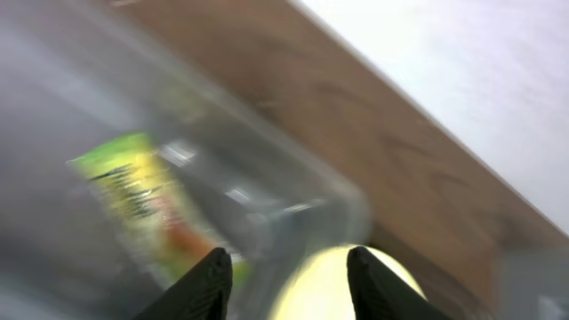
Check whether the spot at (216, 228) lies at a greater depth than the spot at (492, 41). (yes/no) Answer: No
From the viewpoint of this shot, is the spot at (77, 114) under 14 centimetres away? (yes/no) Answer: No
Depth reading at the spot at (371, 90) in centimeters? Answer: Approx. 40.0 centimetres
